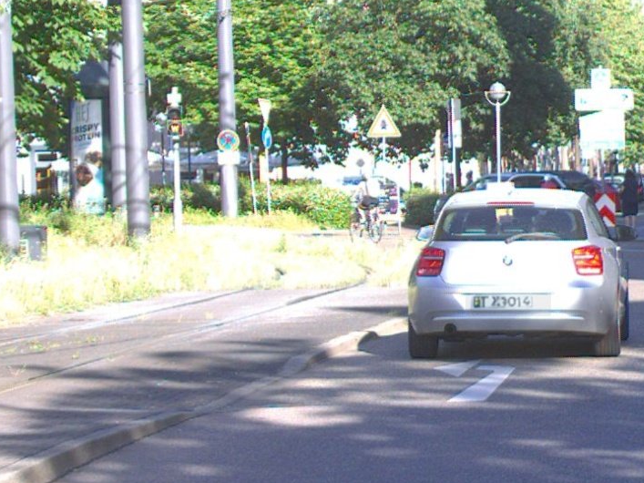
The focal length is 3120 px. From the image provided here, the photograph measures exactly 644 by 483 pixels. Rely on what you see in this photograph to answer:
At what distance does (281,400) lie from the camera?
2158 centimetres

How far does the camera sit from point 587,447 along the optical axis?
17.6 meters

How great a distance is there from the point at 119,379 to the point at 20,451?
6.84m

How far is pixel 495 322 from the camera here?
24971 millimetres

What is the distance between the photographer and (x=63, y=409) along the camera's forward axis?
2046 cm

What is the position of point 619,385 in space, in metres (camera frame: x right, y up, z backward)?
(2.11, -1.02, -22.05)

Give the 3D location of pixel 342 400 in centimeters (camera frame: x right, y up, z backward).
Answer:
(14, -108, -2146)

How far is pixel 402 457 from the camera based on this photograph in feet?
56.1

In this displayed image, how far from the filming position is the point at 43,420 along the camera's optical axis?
19160mm

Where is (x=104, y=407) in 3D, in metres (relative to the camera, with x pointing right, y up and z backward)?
(-1.40, -1.06, -20.20)

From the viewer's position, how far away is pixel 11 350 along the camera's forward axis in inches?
1077

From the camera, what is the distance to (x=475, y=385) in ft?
73.0

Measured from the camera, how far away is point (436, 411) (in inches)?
805
